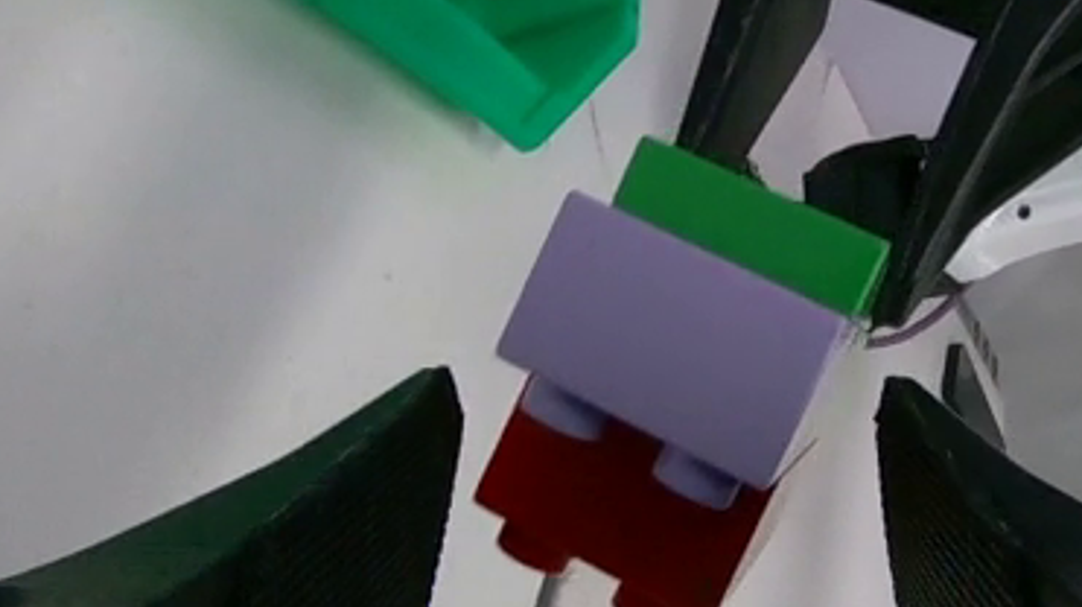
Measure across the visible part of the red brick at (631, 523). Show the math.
Physical size ~ 3.0 cm
Opposite edges: (495, 457), (736, 575)
Size in pixels = sqrt((736 - 495)**2 + (575 - 457)**2) = 268 px
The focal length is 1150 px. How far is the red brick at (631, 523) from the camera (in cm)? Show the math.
Distance from the camera = focal length * physical size / size in pixels = 1150 * 3.0 / 268 = 12.9 cm
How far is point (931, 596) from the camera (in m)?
0.109
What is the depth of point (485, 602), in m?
0.448
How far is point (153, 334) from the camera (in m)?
0.344
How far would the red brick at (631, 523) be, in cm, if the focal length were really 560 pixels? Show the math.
Distance from the camera = focal length * physical size / size in pixels = 560 * 3.0 / 268 = 6.3 cm
